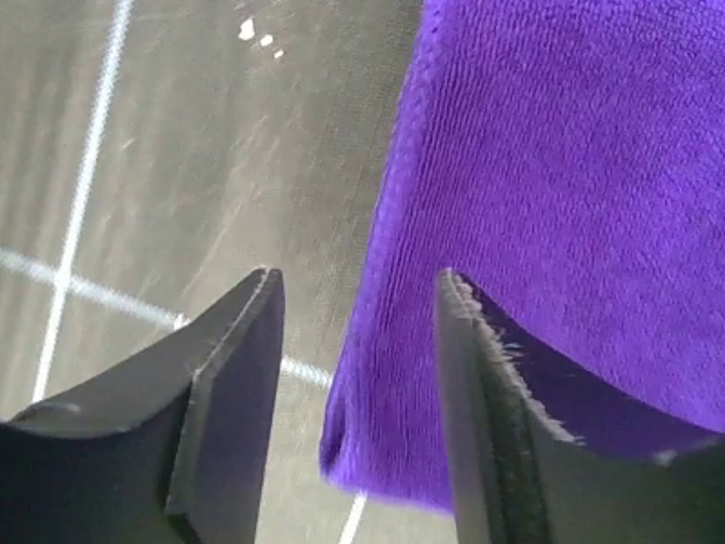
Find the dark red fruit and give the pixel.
Dark red fruit not visible.
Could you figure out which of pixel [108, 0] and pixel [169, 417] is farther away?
Pixel [108, 0].
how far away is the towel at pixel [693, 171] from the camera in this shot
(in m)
Approx. 0.159 m.
